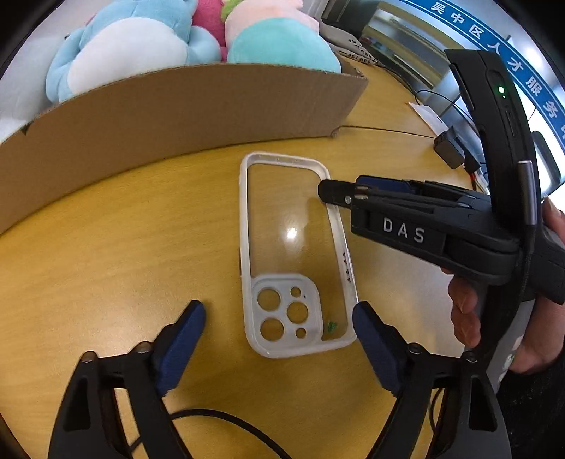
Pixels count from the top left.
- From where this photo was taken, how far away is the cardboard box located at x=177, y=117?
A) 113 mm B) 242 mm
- A
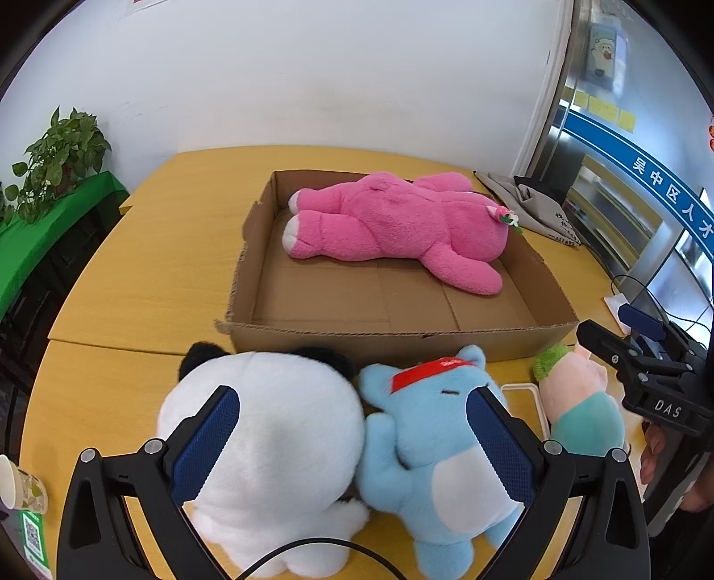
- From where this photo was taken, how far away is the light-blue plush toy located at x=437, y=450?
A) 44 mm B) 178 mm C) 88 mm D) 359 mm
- B
